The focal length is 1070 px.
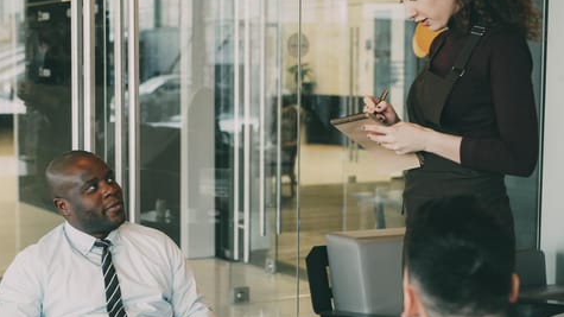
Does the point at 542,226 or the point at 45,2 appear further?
the point at 542,226

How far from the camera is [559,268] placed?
662 centimetres

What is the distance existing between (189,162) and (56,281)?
2456mm

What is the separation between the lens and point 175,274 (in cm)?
389

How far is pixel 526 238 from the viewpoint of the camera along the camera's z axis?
268 inches

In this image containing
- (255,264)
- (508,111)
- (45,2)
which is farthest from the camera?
(255,264)

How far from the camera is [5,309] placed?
140 inches

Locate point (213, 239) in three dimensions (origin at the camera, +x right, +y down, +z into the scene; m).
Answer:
(-0.40, 0.47, 6.21)

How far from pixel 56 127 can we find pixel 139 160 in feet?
1.42

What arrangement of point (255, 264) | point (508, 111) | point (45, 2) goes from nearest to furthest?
1. point (508, 111)
2. point (45, 2)
3. point (255, 264)

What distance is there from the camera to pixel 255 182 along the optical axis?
21.2 feet

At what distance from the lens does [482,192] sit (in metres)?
3.25

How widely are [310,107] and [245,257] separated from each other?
40.9 inches

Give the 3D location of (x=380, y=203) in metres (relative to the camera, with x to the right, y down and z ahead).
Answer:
(0.65, 0.30, 7.05)

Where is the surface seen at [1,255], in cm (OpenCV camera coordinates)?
(-141, 49, 532)

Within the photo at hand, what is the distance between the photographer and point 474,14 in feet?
10.7

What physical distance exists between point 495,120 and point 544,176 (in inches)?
138

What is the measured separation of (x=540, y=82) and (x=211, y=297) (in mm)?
2421

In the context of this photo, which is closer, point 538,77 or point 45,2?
point 45,2

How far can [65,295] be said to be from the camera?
3.63 metres

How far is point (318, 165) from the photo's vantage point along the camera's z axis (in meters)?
6.79

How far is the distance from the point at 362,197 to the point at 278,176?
71 cm

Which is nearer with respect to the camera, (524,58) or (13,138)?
(524,58)
